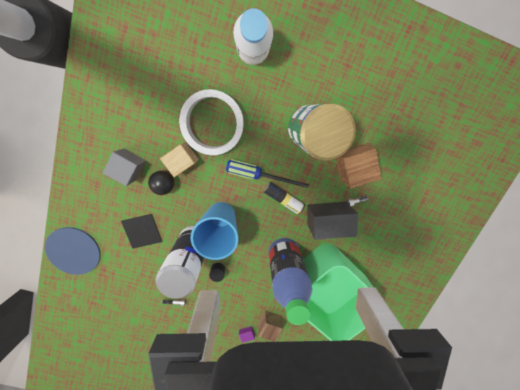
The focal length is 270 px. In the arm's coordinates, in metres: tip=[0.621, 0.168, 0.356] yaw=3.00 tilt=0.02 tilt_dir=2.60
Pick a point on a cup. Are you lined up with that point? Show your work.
Cup: at (216, 232)
Going straight down, the gripper lands at: (264, 173)
Offset right in the image: about -0.083 m
Offset up in the image: about -0.099 m
Image right, in the arm's axes = (cos(yaw), sin(yaw)) = (cos(3.00), sin(3.00)) = (-0.990, 0.141)
Image up, in the arm's axes = (-sin(yaw), cos(yaw)) = (-0.141, -0.990)
Move = offset right * image right + offset up * image up = -0.083 * (-0.990, 0.141) + (-0.099) * (-0.141, -0.990) = (0.096, 0.086) m
Target = tip + move = (0.621, 0.168) + (0.096, 0.086) = (0.717, 0.254) m
Length of the move = sqrt(0.096^2 + 0.086^2) = 0.129 m
Lined up (within 0.02 m)? 0.129 >= 0.02, so no
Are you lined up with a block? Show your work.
Block: at (332, 220)
Going straight down, the gripper lands at: (264, 173)
Offset right in the image: about 0.104 m
Offset up in the image: about -0.067 m
Image right, in the arm's axes = (cos(yaw), sin(yaw)) = (cos(3.00), sin(3.00)) = (-0.990, 0.141)
Image up, in the arm's axes = (-sin(yaw), cos(yaw)) = (-0.141, -0.990)
Move = offset right * image right + offset up * image up = 0.104 * (-0.990, 0.141) + (-0.067) * (-0.141, -0.990) = (-0.094, 0.081) m
Target = tip + move = (0.621, 0.168) + (-0.094, 0.081) = (0.527, 0.249) m
Length of the move = sqrt((-0.094)^2 + 0.081^2) = 0.124 m
Lined up (within 0.02 m)? 0.124 >= 0.02, so no
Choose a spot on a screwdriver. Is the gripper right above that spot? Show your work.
Screwdriver: at (254, 172)
Going straight down, the gripper lands at: (264, 173)
Offset right in the image: about -0.016 m
Offset up in the image: about 0.004 m
Image right, in the arm's axes = (cos(yaw), sin(yaw)) = (cos(3.00), sin(3.00)) = (-0.990, 0.141)
Image up, in the arm's axes = (-sin(yaw), cos(yaw)) = (-0.141, -0.990)
Move = offset right * image right + offset up * image up = -0.016 * (-0.990, 0.141) + 0.004 * (-0.141, -0.990) = (0.015, -0.006) m
Target = tip + move = (0.621, 0.168) + (0.015, -0.006) = (0.636, 0.162) m
Length of the move = sqrt(0.015^2 + (-0.006)^2) = 0.016 m
Lined up (within 0.02 m)? 0.016 < 0.02, so yes
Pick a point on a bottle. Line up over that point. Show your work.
Bottle: at (290, 279)
Going straight down, the gripper lands at: (264, 173)
Offset right in the image: about 0.031 m
Offset up in the image: about -0.129 m
Image right, in the arm's axes = (cos(yaw), sin(yaw)) = (cos(3.00), sin(3.00)) = (-0.990, 0.141)
Image up, in the arm's axes = (-sin(yaw), cos(yaw)) = (-0.141, -0.990)
Move = offset right * image right + offset up * image up = 0.031 * (-0.990, 0.141) + (-0.129) * (-0.141, -0.990) = (-0.013, 0.132) m
Target = tip + move = (0.621, 0.168) + (-0.013, 0.132) = (0.608, 0.300) m
Length of the move = sqrt((-0.013)^2 + 0.132^2) = 0.133 m
Lined up before the move (within 0.02 m)? 0.133 >= 0.02, so no
